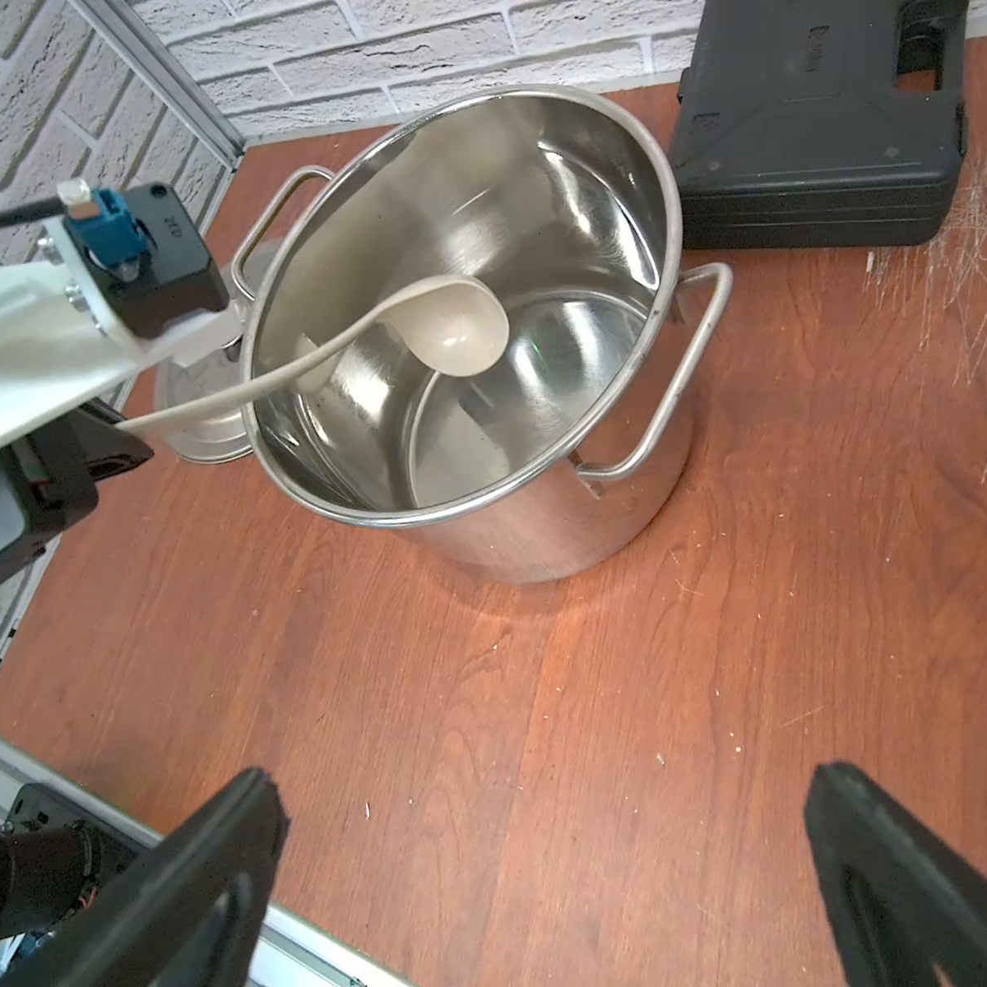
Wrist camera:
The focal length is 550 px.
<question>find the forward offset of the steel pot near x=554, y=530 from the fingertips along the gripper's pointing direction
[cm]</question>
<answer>20.1</answer>
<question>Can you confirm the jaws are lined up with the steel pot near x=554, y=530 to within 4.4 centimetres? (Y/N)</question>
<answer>N</answer>
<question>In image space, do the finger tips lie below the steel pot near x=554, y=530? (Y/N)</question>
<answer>Y</answer>
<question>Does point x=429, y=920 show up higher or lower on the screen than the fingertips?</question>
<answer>lower</answer>
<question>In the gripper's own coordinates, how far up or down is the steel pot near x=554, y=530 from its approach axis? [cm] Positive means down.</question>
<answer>6.9</answer>
